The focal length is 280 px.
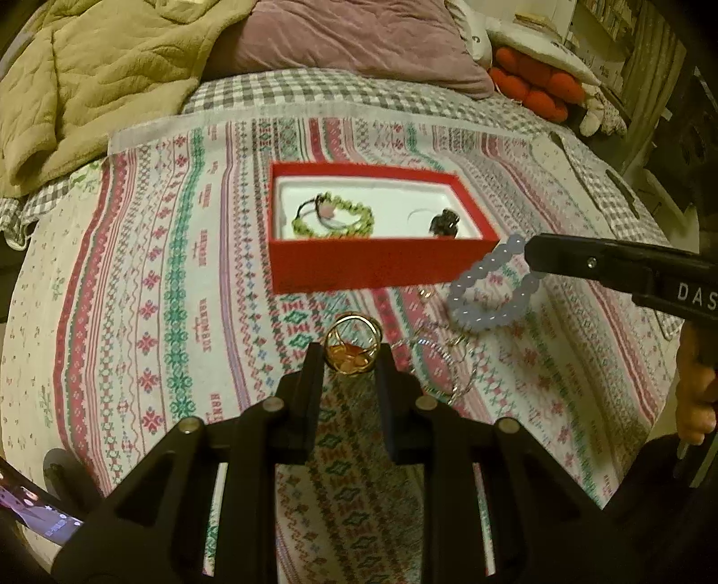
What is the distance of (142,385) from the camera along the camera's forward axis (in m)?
0.142

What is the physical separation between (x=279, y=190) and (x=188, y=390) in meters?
0.165

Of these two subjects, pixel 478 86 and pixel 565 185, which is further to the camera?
pixel 478 86

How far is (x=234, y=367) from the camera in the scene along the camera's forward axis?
0.541 feet

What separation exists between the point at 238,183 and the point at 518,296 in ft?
0.865

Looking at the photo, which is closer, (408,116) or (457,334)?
(457,334)

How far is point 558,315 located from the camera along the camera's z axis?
0.231 m

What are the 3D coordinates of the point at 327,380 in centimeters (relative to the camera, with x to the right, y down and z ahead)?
(-1.3, 6.3, 17.3)

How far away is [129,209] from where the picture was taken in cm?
24.2

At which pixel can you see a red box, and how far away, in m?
[377, 265], 0.193 m

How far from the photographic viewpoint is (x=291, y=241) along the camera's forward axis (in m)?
0.158

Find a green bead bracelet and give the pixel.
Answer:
(333, 220)

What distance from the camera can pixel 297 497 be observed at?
0.402 feet

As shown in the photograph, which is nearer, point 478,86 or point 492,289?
point 492,289

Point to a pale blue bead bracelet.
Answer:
(492,290)

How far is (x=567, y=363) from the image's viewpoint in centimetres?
20.2

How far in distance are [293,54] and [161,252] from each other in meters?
0.511

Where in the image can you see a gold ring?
(352, 344)

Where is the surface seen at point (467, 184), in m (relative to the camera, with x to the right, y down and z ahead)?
(0.159, -0.131, 0.327)

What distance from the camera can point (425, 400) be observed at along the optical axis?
7.9cm

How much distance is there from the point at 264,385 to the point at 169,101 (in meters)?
0.410
